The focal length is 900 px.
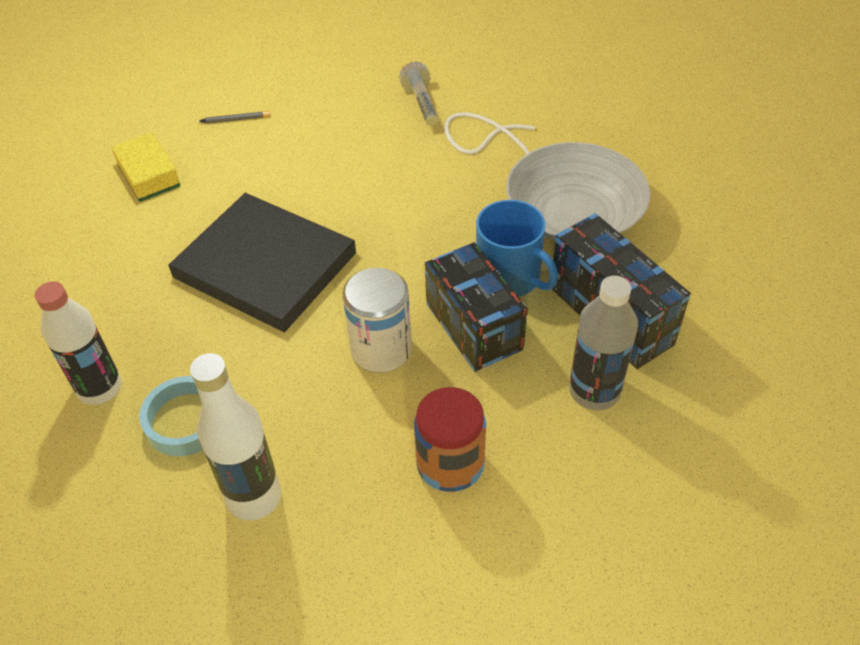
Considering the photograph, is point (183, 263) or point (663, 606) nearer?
point (663, 606)

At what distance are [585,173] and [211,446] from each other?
2.209 ft

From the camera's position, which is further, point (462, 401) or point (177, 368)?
point (177, 368)

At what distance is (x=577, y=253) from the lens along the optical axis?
1053 mm

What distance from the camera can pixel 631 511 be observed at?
0.948 meters

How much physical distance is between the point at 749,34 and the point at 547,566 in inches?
39.79

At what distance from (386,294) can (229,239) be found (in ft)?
0.946

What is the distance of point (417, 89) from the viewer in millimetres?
1363

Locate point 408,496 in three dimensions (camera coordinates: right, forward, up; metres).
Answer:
(-0.023, 0.965, -0.186)

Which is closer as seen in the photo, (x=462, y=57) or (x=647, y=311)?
(x=647, y=311)

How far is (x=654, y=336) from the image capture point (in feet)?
3.376

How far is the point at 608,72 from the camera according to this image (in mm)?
1433

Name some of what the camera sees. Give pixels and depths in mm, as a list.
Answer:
- jar (450,439): 892 mm

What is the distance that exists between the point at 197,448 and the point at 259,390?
0.100m

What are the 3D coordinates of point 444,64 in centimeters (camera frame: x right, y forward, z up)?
(2.4, 145.7, 41.7)

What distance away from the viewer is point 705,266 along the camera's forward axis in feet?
3.822

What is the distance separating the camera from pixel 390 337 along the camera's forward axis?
1.018 m

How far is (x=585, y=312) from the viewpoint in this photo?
0.948m
